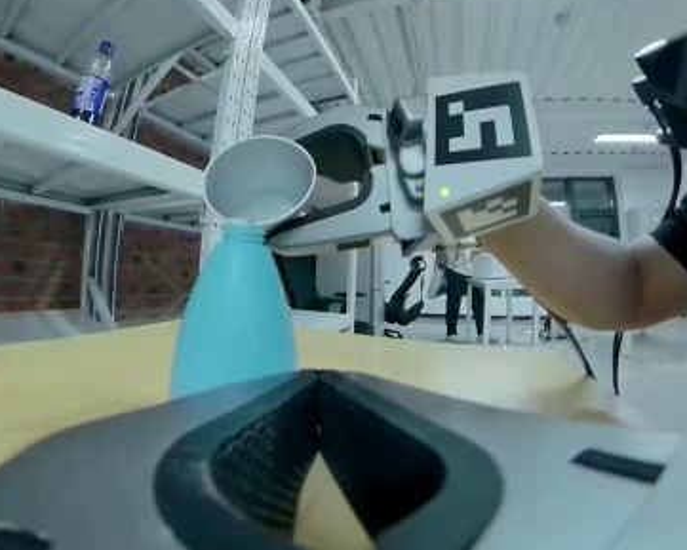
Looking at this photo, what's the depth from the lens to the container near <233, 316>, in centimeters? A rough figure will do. 14 centimeters
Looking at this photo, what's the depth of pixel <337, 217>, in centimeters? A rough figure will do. 19 centimeters
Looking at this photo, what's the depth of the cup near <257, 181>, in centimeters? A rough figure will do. 21 centimeters
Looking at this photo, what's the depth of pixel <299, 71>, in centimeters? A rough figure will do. 121 centimeters
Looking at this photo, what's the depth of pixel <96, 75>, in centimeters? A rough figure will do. 33 centimeters
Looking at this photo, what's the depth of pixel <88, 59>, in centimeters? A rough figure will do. 52 centimeters
